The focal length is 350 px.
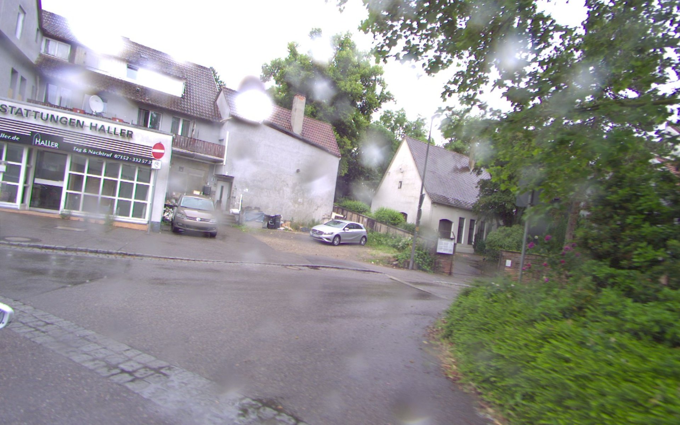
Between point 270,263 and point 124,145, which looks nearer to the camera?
point 270,263

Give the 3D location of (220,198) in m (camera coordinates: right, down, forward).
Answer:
(-8.98, -1.70, 25.94)

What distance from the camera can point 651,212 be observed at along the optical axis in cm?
410

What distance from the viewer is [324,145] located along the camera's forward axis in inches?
1133

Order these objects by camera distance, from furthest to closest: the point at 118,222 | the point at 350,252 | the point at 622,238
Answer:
the point at 350,252, the point at 118,222, the point at 622,238

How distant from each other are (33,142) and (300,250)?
10.6m

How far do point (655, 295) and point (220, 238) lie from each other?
15.1 meters

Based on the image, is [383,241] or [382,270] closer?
[382,270]

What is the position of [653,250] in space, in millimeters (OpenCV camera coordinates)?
(3437, 299, 3846)

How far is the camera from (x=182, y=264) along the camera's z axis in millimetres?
8744

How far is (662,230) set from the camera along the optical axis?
399 centimetres

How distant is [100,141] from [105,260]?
7.77 meters

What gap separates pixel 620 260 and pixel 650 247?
2.03 feet

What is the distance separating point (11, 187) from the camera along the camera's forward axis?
40.6 feet

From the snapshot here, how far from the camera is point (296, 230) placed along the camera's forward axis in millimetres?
26767

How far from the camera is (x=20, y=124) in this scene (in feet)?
40.1

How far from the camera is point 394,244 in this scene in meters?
21.3

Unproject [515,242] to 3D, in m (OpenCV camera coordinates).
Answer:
(10.78, 1.21, 21.67)

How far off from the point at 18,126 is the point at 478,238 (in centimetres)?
3295

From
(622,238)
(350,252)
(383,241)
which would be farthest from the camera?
(383,241)

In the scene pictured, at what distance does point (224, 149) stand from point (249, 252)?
1347cm

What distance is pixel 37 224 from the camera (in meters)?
10.4

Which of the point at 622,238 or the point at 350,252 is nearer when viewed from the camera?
the point at 622,238
